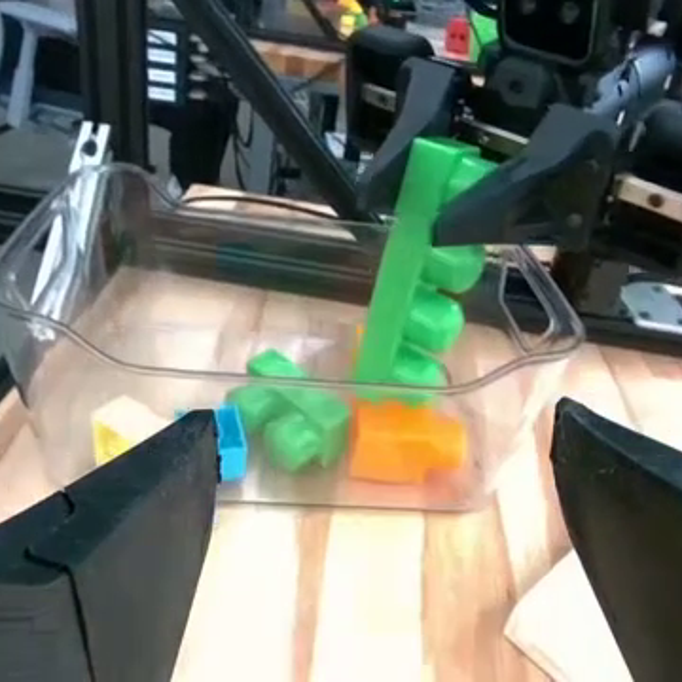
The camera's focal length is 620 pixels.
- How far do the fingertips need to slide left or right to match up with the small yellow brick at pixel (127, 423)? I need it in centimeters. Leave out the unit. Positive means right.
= -10.3
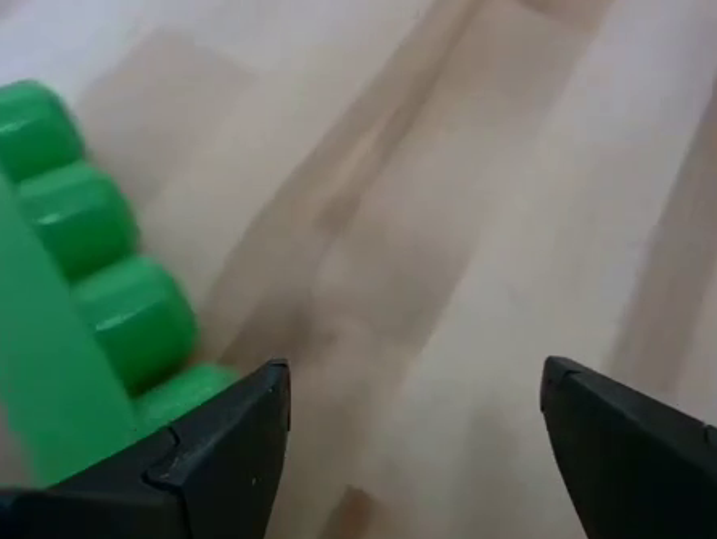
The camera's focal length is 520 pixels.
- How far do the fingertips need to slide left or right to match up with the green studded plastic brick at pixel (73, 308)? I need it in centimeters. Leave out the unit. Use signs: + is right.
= -7.6
